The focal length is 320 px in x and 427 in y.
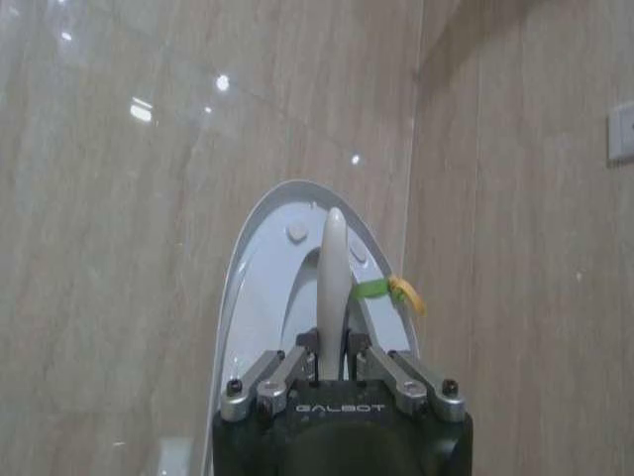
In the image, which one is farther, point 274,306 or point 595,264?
point 595,264

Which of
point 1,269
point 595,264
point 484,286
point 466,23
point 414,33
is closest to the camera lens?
point 1,269

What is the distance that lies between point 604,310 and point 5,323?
1.11 meters

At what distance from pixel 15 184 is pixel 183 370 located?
404 millimetres

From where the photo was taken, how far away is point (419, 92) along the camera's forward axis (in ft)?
3.90

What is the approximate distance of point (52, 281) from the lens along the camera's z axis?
59.8cm

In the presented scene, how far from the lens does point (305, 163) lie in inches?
35.96

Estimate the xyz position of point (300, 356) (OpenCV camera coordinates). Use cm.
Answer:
(-1.0, 4.6, 16.9)

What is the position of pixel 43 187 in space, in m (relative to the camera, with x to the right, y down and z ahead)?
(-0.523, -0.074, 0.604)

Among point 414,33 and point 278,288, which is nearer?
point 278,288

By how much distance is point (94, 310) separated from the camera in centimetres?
62.5

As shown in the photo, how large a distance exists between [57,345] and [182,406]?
247mm

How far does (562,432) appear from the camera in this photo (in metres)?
0.65

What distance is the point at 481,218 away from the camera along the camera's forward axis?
881mm

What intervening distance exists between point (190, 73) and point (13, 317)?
1.664 feet

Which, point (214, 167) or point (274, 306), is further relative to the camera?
point (214, 167)

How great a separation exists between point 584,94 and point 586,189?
16.9cm

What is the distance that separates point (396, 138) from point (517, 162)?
0.41 metres

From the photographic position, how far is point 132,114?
27.20 inches

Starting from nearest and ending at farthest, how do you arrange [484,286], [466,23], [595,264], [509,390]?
[595,264]
[509,390]
[484,286]
[466,23]

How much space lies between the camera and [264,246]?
519 mm

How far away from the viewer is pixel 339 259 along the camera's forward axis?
0.20 m

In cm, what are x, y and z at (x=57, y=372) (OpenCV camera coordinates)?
(-47.9, 18.1, 58.4)
